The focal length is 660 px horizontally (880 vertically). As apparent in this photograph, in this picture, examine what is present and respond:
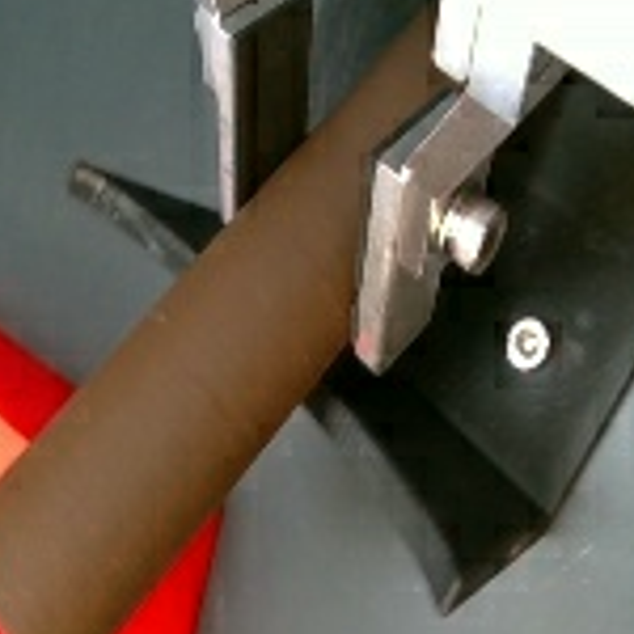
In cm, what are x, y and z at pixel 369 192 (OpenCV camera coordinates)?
(0.9, -1.6, 12.1)

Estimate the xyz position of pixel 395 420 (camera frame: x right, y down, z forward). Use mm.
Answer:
(18, 18, 153)

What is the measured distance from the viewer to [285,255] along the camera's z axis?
139 mm

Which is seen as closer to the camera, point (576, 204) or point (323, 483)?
point (576, 204)

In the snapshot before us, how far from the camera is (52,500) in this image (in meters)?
0.107

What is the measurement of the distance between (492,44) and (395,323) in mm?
43

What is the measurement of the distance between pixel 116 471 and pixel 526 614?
118 mm

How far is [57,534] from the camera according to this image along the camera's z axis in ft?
0.346

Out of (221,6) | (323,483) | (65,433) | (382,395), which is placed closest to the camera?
(65,433)

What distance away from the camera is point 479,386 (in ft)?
0.584

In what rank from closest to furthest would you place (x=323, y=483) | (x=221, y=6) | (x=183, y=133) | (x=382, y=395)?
(x=221, y=6)
(x=382, y=395)
(x=323, y=483)
(x=183, y=133)

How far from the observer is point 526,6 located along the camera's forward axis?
75 millimetres

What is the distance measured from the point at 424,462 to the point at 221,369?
4.7 cm

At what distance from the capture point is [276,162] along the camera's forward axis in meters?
0.157

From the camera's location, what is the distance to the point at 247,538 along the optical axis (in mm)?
222

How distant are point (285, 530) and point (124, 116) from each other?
0.139m

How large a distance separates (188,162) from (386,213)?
5.62 inches

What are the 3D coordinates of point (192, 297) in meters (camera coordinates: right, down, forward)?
(-0.025, -0.003, 0.133)

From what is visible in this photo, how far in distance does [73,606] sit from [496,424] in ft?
0.369

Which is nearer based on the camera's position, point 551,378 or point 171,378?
point 171,378

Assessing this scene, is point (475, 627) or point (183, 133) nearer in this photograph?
point (475, 627)

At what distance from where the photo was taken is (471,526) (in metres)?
0.129

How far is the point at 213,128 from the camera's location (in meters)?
0.240
